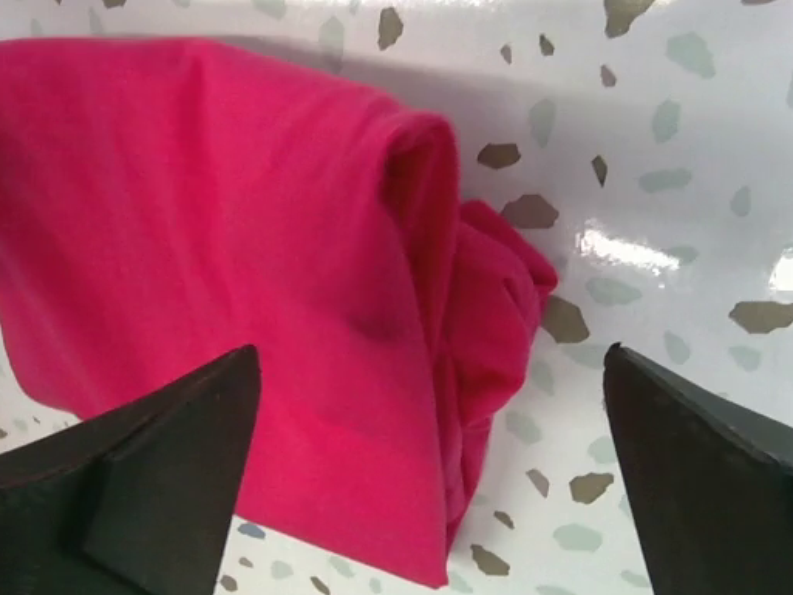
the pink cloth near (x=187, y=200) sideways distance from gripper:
Left 0.077 m
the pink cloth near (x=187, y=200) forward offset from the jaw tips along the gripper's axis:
0.062 m
